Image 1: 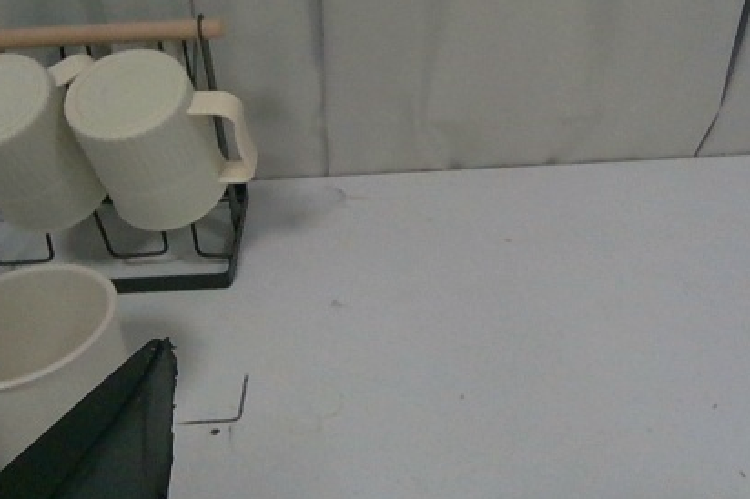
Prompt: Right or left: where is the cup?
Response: left

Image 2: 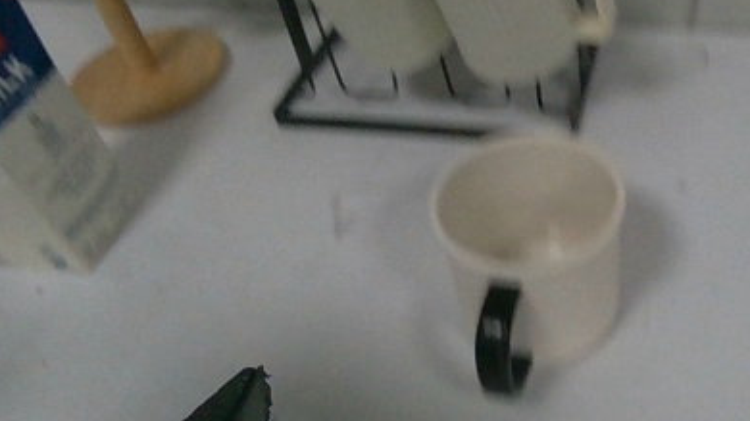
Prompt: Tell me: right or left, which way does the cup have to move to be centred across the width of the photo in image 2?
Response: left

